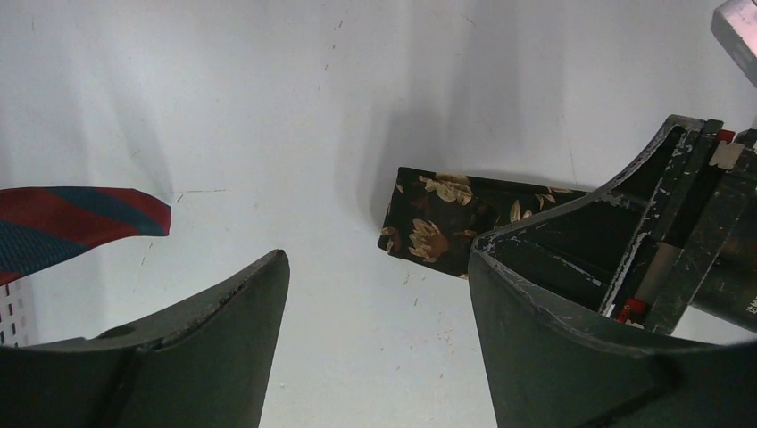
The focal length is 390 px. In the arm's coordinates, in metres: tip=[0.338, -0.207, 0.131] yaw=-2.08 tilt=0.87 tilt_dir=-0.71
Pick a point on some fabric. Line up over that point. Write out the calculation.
Fabric: at (59, 220)
Where the gripper would land: (336, 234)
Gap right in the image ~ -0.129 m
Gap up in the image ~ 0.015 m
Image right, in the arm's axes = (cos(yaw), sin(yaw)) = (cos(-2.08), sin(-2.08)) = (-0.487, -0.873)
Image up, in the arm's axes = (-sin(yaw), cos(yaw)) = (0.873, -0.487)
Move = gap right * image right + gap up * image up = -0.129 * (-0.487, -0.873) + 0.015 * (0.873, -0.487) = (0.076, 0.105) m
New position = tip + move = (0.338, -0.207) + (0.076, 0.105) = (0.414, -0.102) m
Distance to move = sqrt(0.076**2 + 0.105**2) = 0.130 m
Lined up before the move (within 0.02 m)? 0.130 >= 0.02, so no
